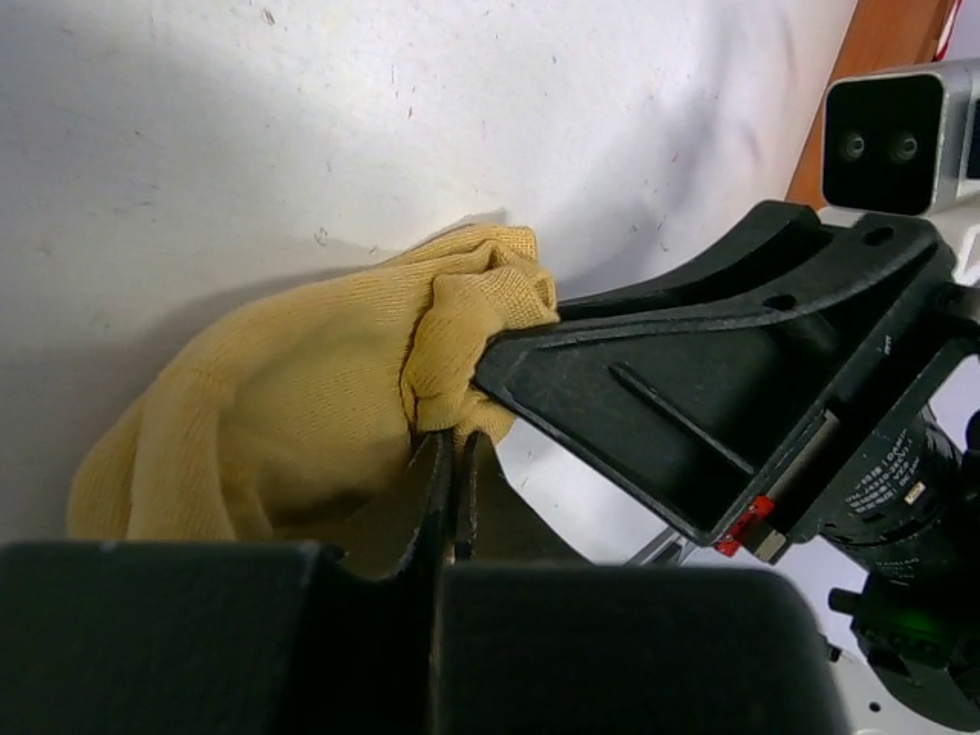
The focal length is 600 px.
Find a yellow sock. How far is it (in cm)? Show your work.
Pixel: (277, 405)
Opposite edges: (70, 501), (484, 349)
Span in pixels = sqrt((484 - 70)**2 + (501 - 349)**2) = 441 px
Real span ~ 8.3 cm
Depth = focal length * real span / span in pixels = 600 * 8.3 / 441 = 11.3 cm
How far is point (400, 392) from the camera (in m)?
0.14
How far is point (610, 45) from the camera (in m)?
0.17
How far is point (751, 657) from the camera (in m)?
0.03
